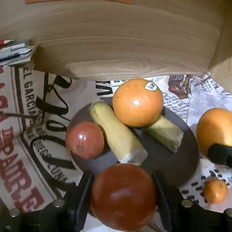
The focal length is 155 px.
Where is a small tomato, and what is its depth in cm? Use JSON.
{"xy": [85, 139], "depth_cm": 17.0}
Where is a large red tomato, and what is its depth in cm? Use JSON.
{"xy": [123, 197], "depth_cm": 8.7}
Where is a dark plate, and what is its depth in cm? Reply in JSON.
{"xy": [169, 162], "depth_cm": 20.7}
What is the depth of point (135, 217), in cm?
8.4
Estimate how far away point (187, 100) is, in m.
0.376
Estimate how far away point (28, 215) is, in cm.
6.5
